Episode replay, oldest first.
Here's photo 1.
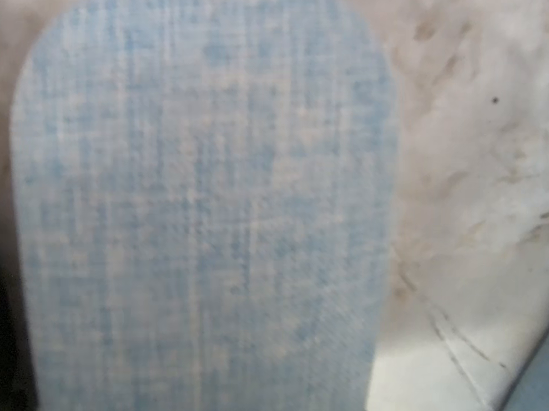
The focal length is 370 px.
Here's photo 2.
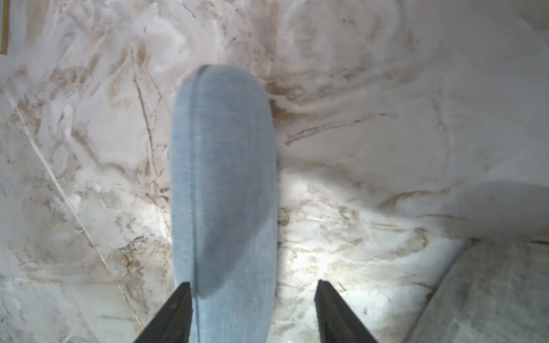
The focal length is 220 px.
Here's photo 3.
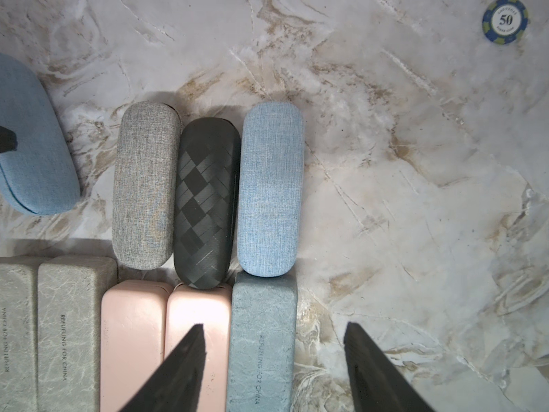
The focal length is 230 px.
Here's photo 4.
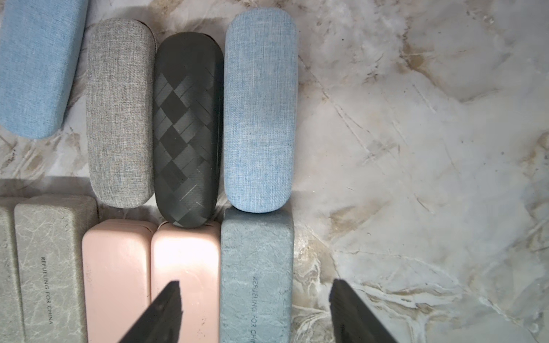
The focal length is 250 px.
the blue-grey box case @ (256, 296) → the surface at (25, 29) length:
0.301 m
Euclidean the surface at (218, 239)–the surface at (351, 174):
0.136 m
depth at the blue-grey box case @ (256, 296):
0.226 m
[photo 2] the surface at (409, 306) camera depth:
0.133 m
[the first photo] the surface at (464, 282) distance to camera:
0.117 m
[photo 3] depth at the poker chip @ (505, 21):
0.224 m
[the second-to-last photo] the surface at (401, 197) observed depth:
0.242 m
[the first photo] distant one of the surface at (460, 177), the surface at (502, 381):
the surface at (502, 381)
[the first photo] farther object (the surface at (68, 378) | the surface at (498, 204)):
the surface at (498, 204)
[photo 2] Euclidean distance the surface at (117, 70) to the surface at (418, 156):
0.208 m
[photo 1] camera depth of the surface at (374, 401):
0.123 m
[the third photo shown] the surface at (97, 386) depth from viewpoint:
0.247 m
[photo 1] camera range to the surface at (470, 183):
0.106 m
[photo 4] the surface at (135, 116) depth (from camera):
0.202 m
